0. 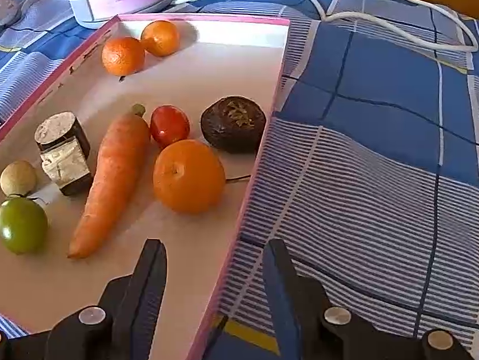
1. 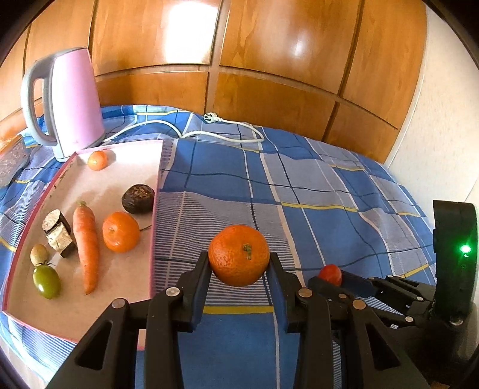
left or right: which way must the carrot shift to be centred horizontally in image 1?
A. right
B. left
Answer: A
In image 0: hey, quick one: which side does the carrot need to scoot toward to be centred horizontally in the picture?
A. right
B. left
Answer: A
